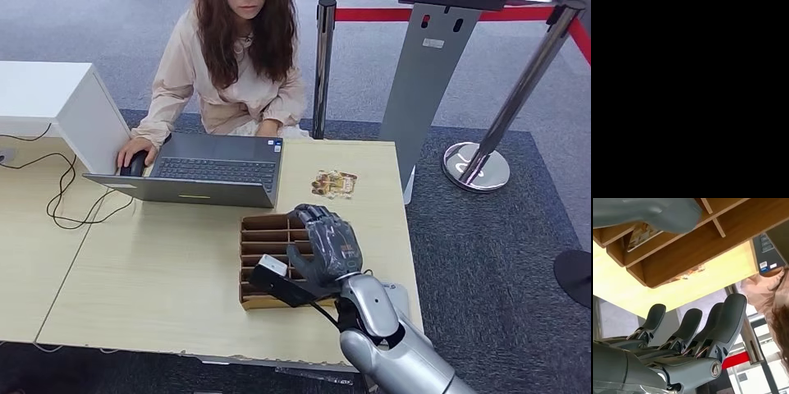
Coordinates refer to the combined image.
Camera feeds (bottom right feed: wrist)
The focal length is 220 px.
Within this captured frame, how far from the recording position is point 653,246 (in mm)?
212

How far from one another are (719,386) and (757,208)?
3.021ft

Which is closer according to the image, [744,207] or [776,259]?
[744,207]

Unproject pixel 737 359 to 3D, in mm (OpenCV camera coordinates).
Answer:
(214, 293, 1007)

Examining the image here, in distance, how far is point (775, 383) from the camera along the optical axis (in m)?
2.904

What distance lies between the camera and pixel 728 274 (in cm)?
53.2

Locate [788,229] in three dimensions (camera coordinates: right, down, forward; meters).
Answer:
(0.107, -0.073, 0.245)

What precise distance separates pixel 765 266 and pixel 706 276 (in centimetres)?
13.9

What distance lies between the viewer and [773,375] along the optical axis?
295.5 centimetres

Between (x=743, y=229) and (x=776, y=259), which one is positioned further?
(x=776, y=259)

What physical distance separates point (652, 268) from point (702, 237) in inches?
2.46

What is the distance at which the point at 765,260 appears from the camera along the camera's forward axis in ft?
1.620

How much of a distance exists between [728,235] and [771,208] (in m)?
0.045

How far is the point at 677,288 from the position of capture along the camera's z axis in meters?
0.530

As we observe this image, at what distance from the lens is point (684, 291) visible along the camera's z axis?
1.800ft

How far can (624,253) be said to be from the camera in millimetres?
227
